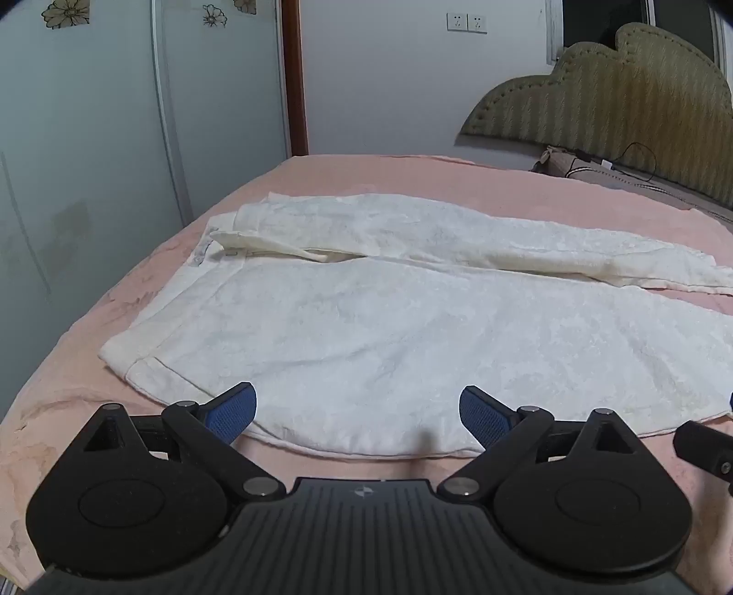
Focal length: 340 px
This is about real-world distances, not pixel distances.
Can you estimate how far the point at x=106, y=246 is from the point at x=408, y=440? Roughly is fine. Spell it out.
seventy-seven centimetres
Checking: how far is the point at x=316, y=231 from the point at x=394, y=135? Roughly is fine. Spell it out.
one hundred thirty-four centimetres
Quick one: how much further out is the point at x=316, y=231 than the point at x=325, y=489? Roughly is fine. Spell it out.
thirty-one centimetres
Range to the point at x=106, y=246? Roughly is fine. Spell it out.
sixty-two centimetres
